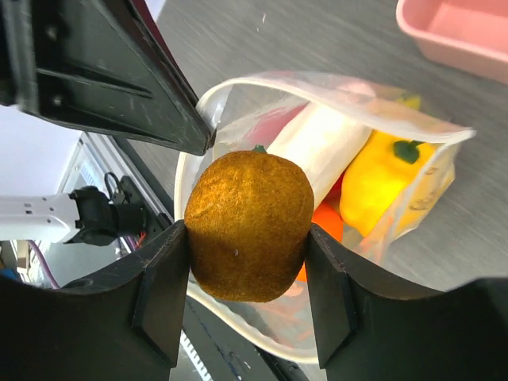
> Does a 0.07 meters opening suffice to grasp the food at pixel (249,210) across its width? Return JSON.
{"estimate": true}
> Checking: how far is the food at pixel (249,210) from my camera right now? (Unit: m) Return JSON.
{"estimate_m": 0.117}
